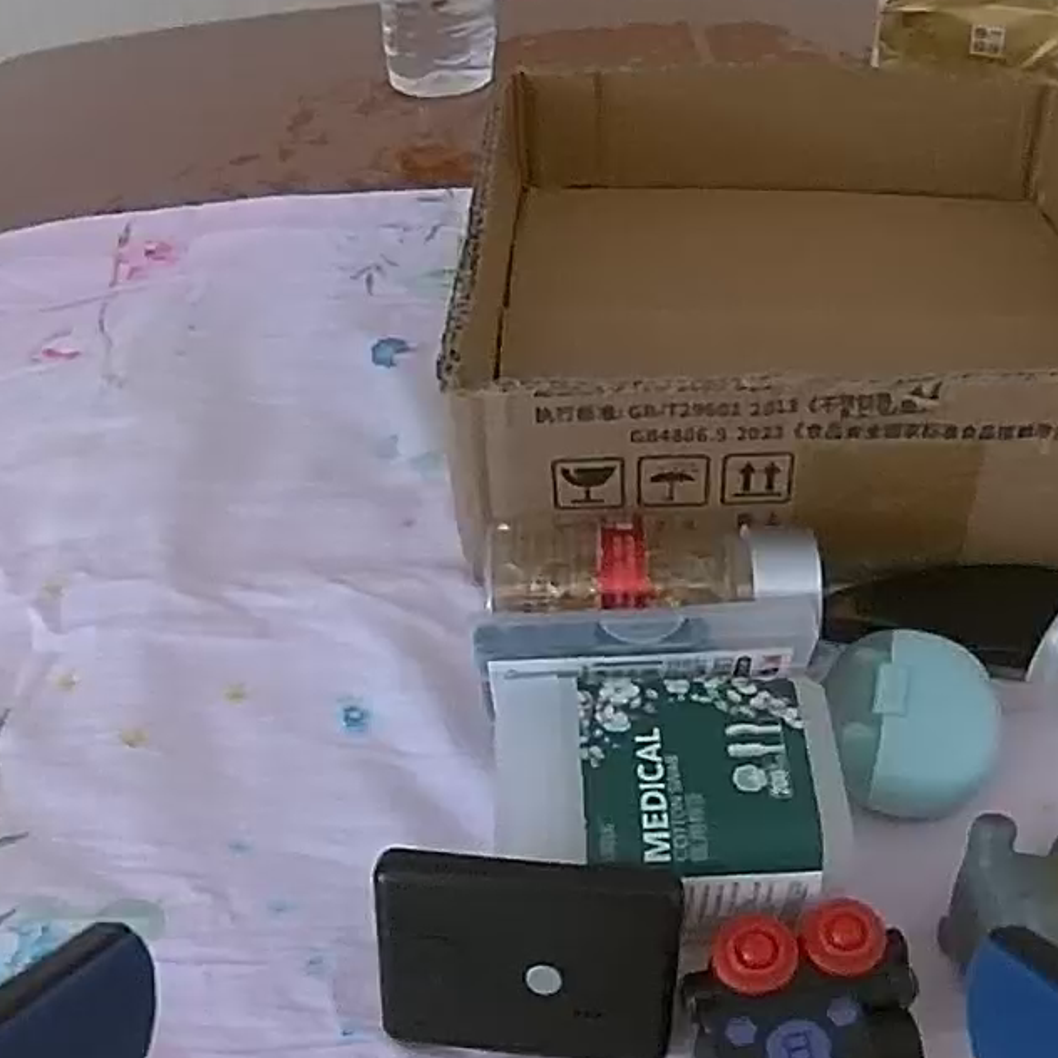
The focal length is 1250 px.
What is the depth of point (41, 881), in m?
0.312
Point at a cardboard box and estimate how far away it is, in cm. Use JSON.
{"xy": [889, 313], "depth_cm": 46.0}
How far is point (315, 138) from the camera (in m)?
0.612
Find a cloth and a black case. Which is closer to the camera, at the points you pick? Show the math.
Cloth: pixel (71, 600), depth ≈ 38.2 cm
Black case: pixel (461, 924), depth ≈ 26.6 cm
Compare the depths: 26.6 < 38.2
Closer: black case
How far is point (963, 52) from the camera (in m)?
0.628
